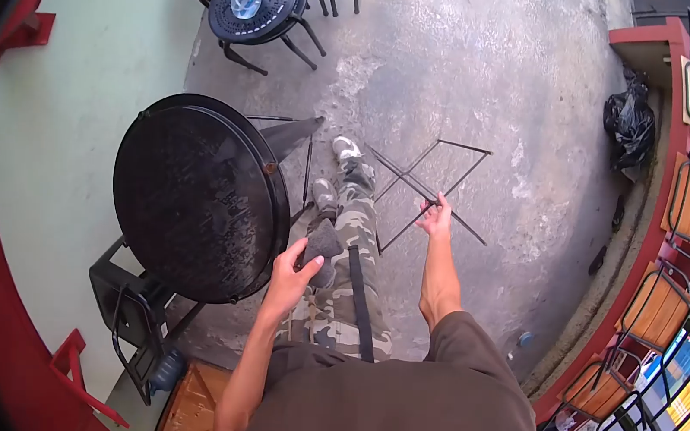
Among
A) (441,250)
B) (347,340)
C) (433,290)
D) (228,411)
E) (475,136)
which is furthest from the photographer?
(475,136)

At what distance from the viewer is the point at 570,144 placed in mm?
1121

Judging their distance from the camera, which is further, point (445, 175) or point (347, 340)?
point (445, 175)

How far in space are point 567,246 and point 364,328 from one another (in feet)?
5.573

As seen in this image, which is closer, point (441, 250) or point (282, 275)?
point (282, 275)

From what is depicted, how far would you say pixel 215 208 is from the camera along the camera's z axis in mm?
458

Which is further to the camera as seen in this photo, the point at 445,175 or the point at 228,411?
the point at 445,175

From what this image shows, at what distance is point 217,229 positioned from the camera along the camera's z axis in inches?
18.67

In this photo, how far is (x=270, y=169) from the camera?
44.9 centimetres

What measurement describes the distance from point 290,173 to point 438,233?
0.791 meters

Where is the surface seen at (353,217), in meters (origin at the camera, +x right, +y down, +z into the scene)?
(0.025, 0.005, 0.747)

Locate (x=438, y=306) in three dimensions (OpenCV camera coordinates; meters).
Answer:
(0.143, 0.141, 0.378)

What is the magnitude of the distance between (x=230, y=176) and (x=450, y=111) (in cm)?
103.0

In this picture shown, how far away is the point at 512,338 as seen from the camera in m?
1.608

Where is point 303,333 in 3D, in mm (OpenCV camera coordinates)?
(-83, 229, 481)

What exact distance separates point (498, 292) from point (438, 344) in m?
1.467

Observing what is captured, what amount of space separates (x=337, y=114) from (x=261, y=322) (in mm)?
972

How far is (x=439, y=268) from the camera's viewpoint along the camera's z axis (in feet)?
1.568

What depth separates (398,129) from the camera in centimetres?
111.9

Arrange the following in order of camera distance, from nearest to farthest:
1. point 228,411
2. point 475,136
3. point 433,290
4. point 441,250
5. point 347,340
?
point 228,411 < point 433,290 < point 347,340 < point 441,250 < point 475,136

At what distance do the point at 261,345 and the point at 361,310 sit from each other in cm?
23.0

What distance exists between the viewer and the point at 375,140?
114.0 cm

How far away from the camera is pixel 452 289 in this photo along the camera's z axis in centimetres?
41.1
